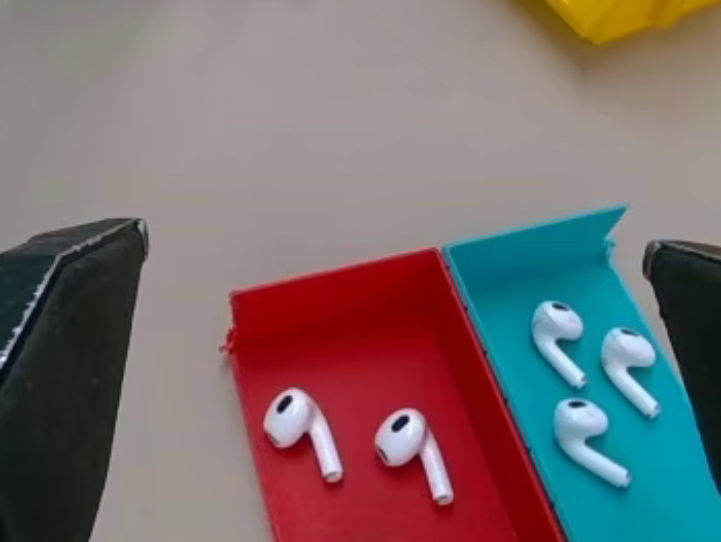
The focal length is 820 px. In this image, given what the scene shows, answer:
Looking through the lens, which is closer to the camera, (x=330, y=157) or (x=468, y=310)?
(x=468, y=310)

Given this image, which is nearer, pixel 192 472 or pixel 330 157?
pixel 192 472

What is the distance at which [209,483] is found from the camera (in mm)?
256

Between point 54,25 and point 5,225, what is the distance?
118 mm

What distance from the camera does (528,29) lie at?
38.2 centimetres

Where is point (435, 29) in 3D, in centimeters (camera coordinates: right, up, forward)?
(3.6, 11.4, 38.0)

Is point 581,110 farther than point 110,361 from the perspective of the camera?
Yes

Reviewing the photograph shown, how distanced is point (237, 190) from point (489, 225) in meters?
0.099

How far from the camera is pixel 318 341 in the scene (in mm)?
281

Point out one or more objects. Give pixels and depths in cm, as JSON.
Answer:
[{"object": "earbuds", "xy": [555, 324], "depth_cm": 28.0}]

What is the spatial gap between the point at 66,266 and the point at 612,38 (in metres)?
0.345

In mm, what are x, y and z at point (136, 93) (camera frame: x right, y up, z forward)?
(-97, 77, 348)

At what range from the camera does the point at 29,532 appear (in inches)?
2.57

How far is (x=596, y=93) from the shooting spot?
361 millimetres

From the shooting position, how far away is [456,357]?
271 mm

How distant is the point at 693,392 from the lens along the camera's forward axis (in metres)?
0.096

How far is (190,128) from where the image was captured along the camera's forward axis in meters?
0.337

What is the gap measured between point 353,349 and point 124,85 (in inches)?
6.41
